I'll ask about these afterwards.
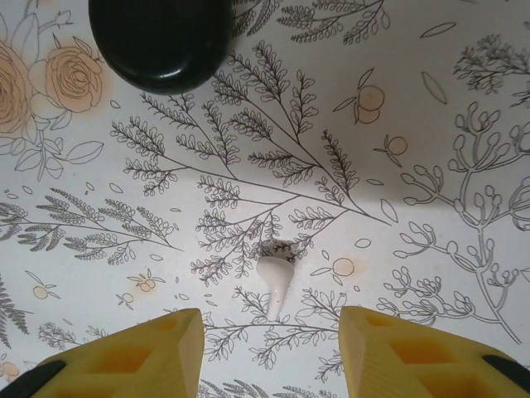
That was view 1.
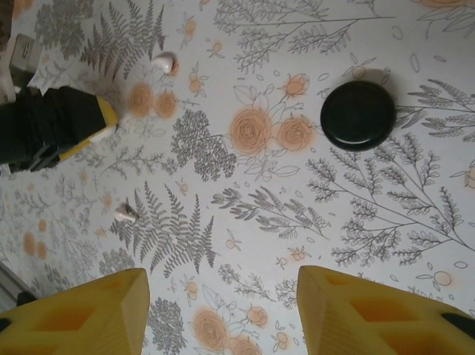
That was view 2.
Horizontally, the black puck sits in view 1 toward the left.
